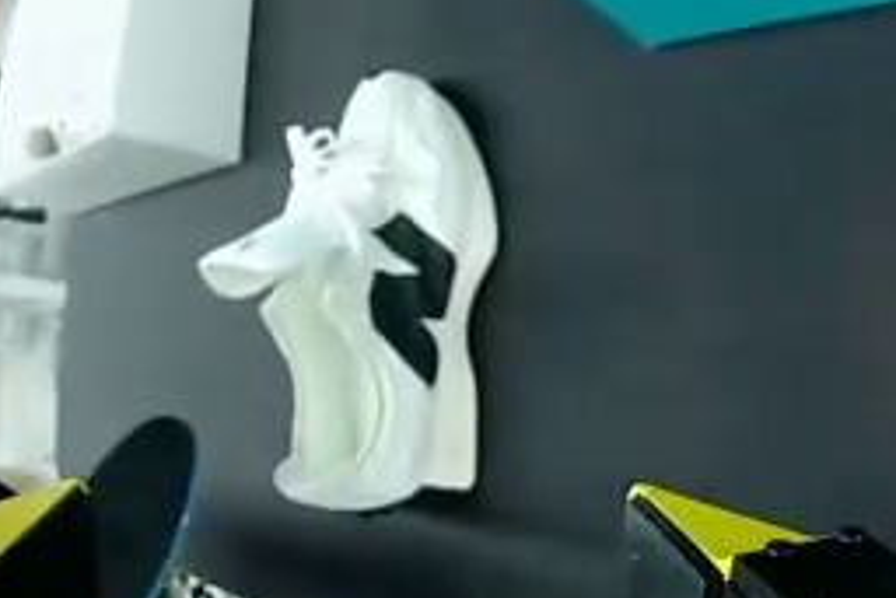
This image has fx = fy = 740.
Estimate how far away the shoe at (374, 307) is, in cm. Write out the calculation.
Real size ≈ 24.9 cm
Opposite edges: (310, 129), (440, 488)
Size in the image = √((440 − 310)² + (488 − 129)²) = 382 px
Distance = focal length × real size / size in the image = 740 × 24.9 / 382 = 48.2 cm
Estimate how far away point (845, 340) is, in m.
0.31
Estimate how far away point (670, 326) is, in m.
0.38
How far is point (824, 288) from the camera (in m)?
0.32
